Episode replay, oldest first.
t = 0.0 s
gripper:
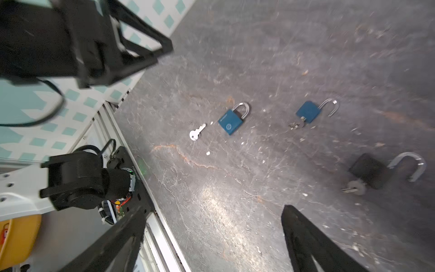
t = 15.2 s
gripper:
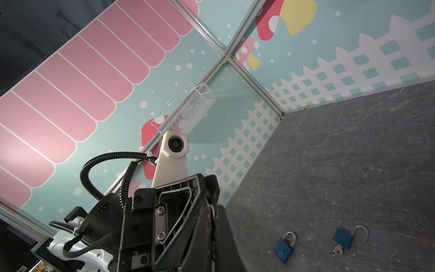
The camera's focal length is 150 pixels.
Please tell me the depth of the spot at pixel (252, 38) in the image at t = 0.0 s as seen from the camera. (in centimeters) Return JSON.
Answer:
{"result_cm": 33.3}
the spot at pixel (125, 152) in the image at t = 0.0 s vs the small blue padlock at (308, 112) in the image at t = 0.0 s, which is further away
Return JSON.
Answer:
{"result": "spot at pixel (125, 152) in the image at t = 0.0 s"}
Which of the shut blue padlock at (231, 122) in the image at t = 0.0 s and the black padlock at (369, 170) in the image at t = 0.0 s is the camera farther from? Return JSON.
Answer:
{"result": "shut blue padlock"}
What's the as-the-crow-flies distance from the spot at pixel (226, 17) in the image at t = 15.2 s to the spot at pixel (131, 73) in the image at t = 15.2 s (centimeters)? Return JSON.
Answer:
{"result_cm": 47.1}
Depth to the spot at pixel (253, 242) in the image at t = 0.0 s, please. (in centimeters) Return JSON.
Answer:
{"result_cm": 23.4}
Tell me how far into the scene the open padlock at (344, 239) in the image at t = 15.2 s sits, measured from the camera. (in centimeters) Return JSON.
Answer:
{"result_cm": 27.9}
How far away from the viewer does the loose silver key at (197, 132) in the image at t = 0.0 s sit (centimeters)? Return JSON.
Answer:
{"result_cm": 32.7}
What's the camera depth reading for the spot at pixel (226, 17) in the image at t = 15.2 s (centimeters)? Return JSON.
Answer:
{"result_cm": 63.8}
